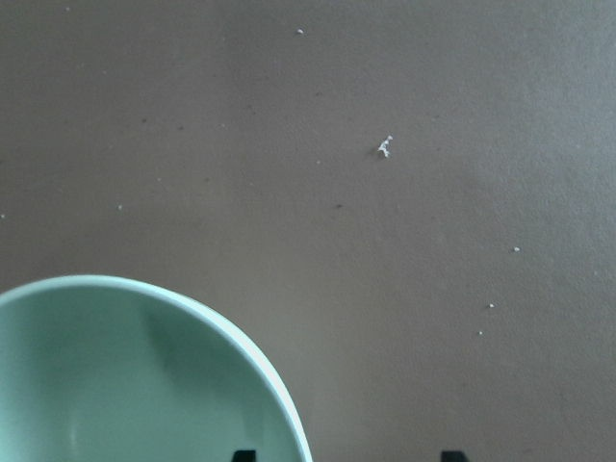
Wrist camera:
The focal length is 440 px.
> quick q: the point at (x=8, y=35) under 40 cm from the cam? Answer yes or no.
Yes
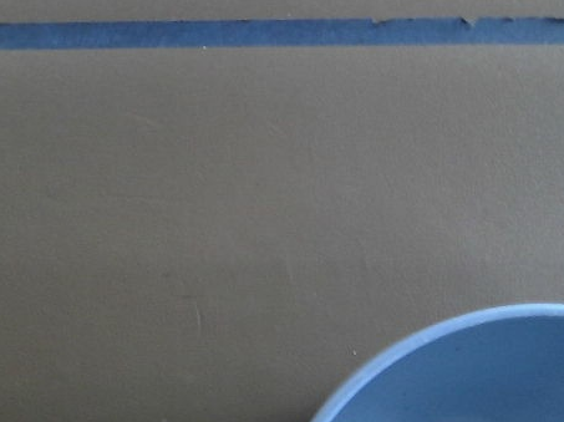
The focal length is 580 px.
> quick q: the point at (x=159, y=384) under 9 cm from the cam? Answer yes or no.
No
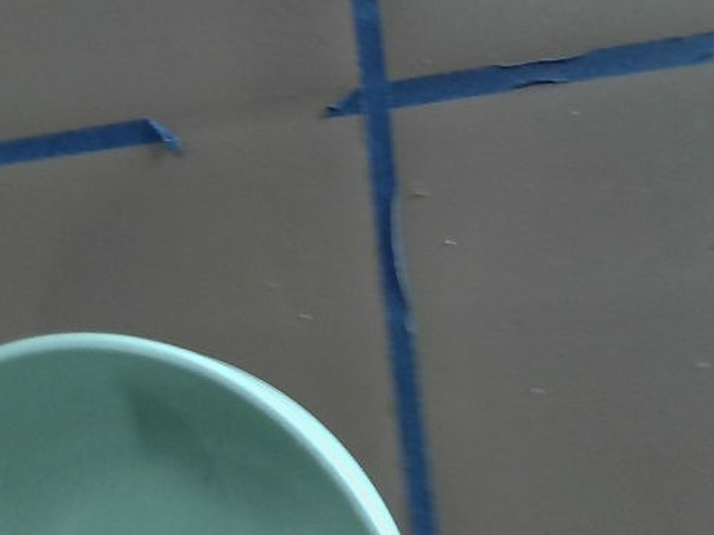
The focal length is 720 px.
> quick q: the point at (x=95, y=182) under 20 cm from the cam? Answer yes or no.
No
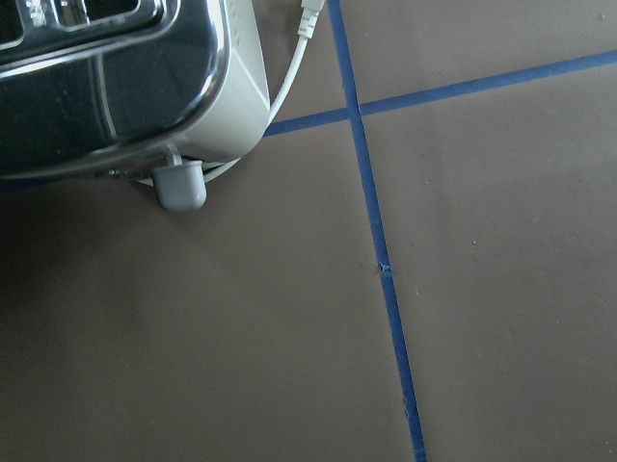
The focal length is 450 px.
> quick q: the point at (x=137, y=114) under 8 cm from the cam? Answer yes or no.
No
